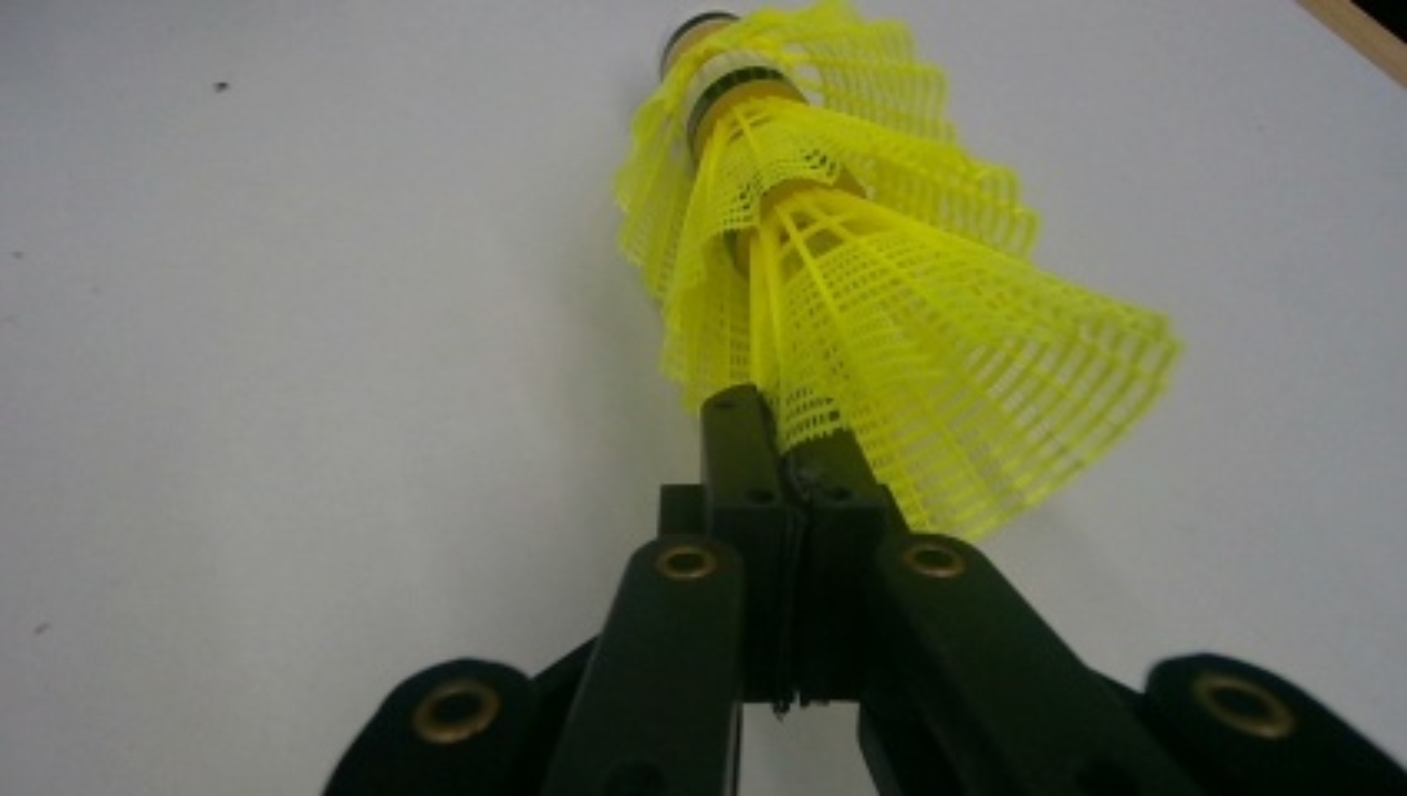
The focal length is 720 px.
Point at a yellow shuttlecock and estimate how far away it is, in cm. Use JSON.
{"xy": [827, 240], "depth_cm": 10.5}
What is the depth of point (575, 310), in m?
0.149
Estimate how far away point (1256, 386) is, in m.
0.176
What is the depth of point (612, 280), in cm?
15.5
